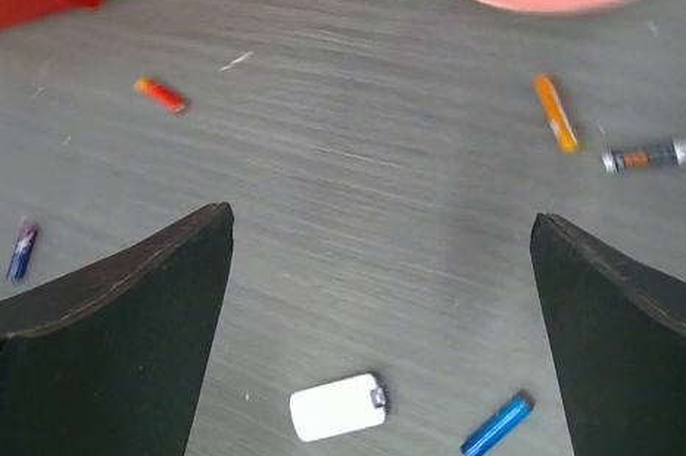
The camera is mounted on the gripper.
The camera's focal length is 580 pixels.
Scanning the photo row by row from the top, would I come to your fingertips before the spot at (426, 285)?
Yes.

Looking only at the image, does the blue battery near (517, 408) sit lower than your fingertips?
Yes.

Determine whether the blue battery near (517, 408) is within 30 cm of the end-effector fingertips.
Yes.

